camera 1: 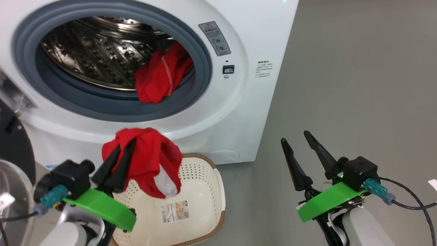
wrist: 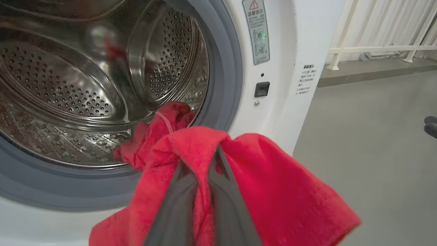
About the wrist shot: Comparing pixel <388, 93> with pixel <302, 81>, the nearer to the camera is pixel <302, 81>.
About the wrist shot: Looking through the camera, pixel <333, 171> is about 78.9 cm away.
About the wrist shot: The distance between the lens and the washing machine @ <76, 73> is 44.0 cm.
